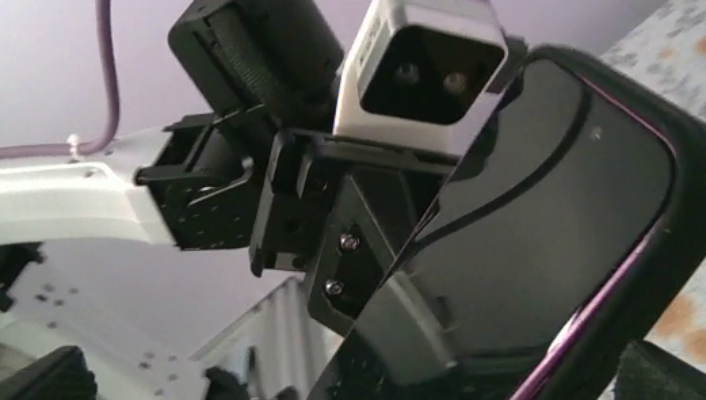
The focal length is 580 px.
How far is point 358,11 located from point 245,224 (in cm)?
46.2

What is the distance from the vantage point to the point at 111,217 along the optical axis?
34.6cm

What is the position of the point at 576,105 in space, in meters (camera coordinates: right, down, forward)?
(0.047, -0.020, 0.123)

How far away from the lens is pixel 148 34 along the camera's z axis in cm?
68.3

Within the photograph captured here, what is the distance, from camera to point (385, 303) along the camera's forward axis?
17.5 centimetres

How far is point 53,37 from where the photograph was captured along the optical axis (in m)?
0.67

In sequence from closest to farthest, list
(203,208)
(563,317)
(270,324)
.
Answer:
(563,317)
(203,208)
(270,324)

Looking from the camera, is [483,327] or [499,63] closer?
[483,327]

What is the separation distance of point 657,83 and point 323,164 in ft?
1.80

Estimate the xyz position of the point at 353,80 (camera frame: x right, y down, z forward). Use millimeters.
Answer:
(0, -44, 214)

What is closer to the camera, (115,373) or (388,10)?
(388,10)

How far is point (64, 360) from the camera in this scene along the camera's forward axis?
0.09 meters

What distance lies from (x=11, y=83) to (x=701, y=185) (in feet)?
2.51

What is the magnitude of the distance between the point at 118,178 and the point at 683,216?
1.000ft

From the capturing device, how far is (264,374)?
2.536ft

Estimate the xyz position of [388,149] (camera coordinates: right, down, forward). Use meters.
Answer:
(0.014, -0.020, 0.227)

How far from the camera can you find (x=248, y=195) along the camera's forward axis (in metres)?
0.31

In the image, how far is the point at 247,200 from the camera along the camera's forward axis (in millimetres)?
311

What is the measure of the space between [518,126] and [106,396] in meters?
0.47

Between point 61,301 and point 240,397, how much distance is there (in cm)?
19.9

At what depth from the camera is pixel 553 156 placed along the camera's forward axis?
0.408 ft

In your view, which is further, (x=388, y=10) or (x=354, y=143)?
(x=354, y=143)

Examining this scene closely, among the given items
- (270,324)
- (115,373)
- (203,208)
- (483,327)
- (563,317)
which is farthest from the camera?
(270,324)
